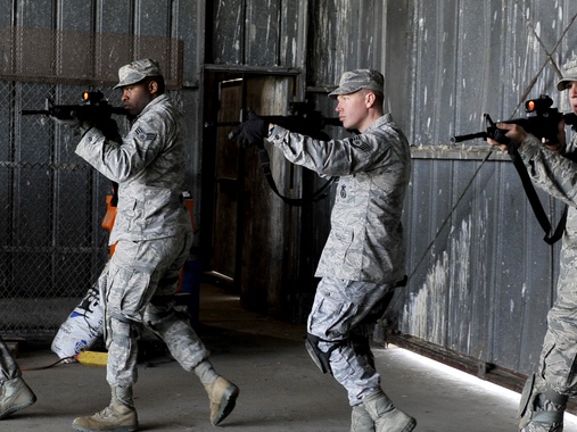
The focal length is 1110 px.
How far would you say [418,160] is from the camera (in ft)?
28.9

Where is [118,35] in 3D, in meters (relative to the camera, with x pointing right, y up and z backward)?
(-1.33, 1.41, -8.68)

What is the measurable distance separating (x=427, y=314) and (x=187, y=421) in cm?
285

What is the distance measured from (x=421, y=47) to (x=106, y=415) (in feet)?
14.0

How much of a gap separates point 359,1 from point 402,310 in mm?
2715

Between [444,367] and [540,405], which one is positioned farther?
[444,367]

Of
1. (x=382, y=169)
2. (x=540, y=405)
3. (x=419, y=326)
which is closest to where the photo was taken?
(x=540, y=405)

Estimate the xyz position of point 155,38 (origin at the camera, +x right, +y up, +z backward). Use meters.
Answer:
(-1.08, 1.44, -8.98)

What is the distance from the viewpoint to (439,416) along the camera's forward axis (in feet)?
22.0

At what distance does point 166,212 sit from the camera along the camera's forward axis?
597 centimetres

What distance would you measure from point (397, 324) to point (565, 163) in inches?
191

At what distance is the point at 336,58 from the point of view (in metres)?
10.1

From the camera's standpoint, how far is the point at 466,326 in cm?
804

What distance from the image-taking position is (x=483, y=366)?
7.68 meters

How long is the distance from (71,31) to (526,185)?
5420 millimetres

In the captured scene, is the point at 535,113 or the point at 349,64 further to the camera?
the point at 349,64

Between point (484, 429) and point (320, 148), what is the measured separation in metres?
2.18

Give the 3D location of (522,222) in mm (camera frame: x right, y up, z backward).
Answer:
(1509, -45, -7354)

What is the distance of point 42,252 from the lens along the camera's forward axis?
8.91 m

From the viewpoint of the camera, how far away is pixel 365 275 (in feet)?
17.7

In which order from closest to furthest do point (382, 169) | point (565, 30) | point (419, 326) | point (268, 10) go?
point (382, 169), point (565, 30), point (419, 326), point (268, 10)

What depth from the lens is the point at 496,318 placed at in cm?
766

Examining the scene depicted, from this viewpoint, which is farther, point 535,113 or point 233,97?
point 233,97
